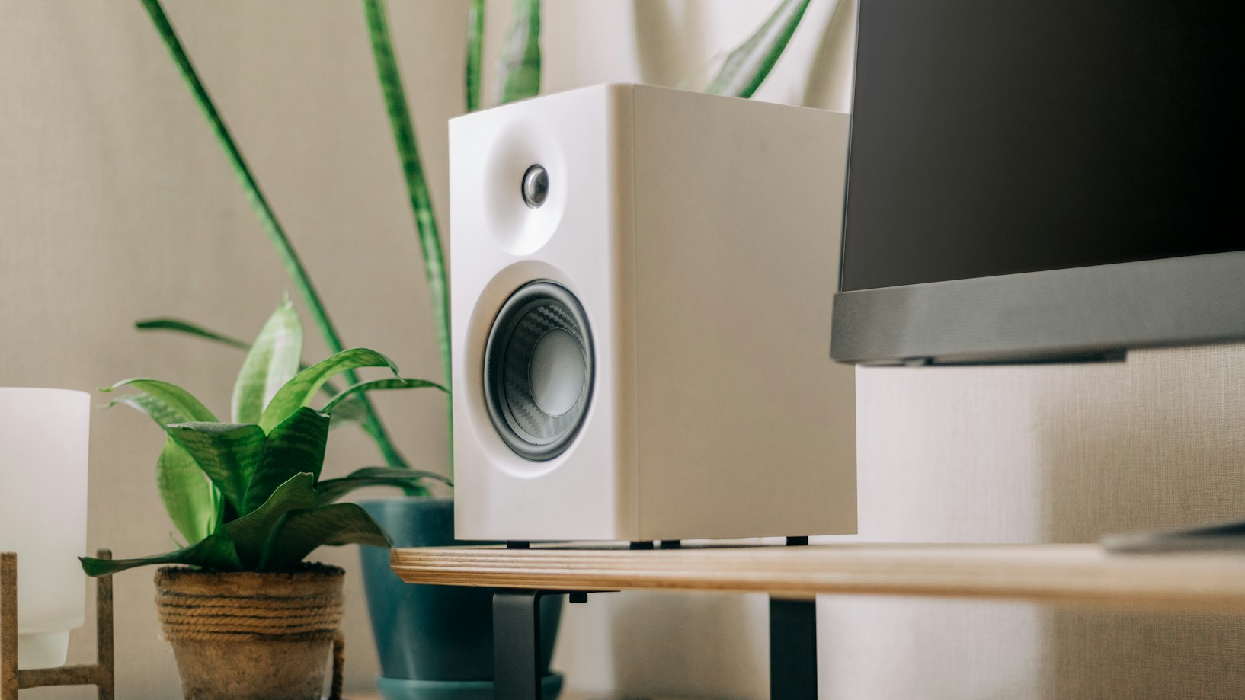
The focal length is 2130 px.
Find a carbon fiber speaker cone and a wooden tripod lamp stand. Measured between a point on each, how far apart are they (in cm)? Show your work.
Carbon fiber speaker cone: at (539, 371), depth ≈ 106.2 cm
Wooden tripod lamp stand: at (2, 675), depth ≈ 109.7 cm
Offset in the image plane ≈ 31.7 cm
Depth offset = 109.7 - 106.2 = 3.5 cm
Distance = √(offset in the image plane² + depth offset²) = √(31.7² + 3.5²) = 31.9 cm
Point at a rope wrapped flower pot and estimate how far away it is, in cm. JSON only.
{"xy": [254, 637], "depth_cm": 111.4}
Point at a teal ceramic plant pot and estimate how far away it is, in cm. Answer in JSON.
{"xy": [436, 621], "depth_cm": 126.6}
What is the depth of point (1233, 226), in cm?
91.9
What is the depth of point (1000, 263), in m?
0.977
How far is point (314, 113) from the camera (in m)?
1.436
